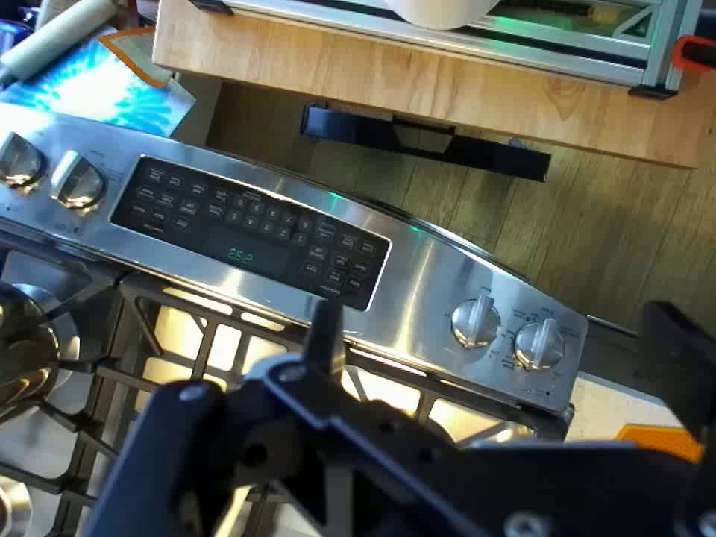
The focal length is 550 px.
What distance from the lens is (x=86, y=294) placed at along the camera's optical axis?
0.615 meters

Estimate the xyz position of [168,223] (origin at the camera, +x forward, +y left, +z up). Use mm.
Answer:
(623, 210, 50)

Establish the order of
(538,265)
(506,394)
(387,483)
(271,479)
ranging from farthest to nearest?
1. (538,265)
2. (506,394)
3. (271,479)
4. (387,483)

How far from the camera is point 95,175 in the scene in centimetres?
61.8

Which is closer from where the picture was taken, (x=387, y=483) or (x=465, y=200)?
(x=387, y=483)

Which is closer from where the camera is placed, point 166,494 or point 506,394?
point 166,494

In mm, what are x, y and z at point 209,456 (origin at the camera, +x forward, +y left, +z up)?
(102, 27, -35)

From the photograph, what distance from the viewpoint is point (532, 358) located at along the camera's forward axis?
1.867 feet

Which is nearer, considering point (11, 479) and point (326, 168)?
point (11, 479)

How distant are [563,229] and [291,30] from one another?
1.136 meters

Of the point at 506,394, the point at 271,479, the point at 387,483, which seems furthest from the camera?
the point at 506,394

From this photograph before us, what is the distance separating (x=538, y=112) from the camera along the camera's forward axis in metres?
0.605

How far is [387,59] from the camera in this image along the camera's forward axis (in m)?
0.627

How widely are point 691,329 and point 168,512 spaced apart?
0.128 meters

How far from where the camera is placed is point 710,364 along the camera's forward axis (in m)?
0.123

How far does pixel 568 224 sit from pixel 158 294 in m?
1.259

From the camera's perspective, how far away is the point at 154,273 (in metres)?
0.610

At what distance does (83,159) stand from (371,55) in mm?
336

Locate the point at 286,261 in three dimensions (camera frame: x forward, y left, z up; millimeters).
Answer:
(607, 79, 8)

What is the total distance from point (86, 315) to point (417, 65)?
467mm

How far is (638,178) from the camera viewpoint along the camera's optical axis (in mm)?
1502

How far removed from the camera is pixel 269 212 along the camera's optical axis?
61.5 cm

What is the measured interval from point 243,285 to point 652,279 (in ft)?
4.421
